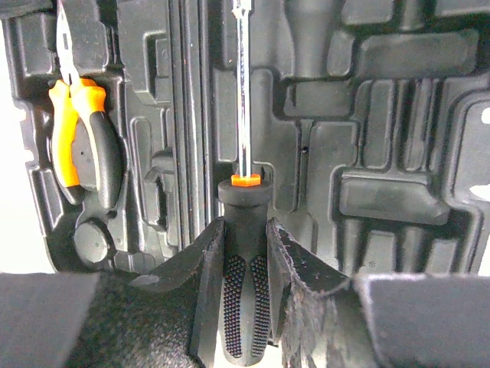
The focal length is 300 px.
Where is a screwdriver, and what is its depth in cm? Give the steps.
Position in the image: (246, 195)
Opposite edges: (220, 183), (269, 183)
Size in the image = 269 − 220 = 49 px
Real size ≈ 2.1 cm
Distance = focal length × real size ÷ size in the image = 300 × 2.1 ÷ 49 = 12.9 cm
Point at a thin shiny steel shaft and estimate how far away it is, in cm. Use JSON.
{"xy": [242, 22], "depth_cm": 12.1}
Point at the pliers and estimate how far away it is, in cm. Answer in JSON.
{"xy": [75, 96], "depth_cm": 20.8}
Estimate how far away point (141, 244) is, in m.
0.231
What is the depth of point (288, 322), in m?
0.075
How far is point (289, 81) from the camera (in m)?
0.159
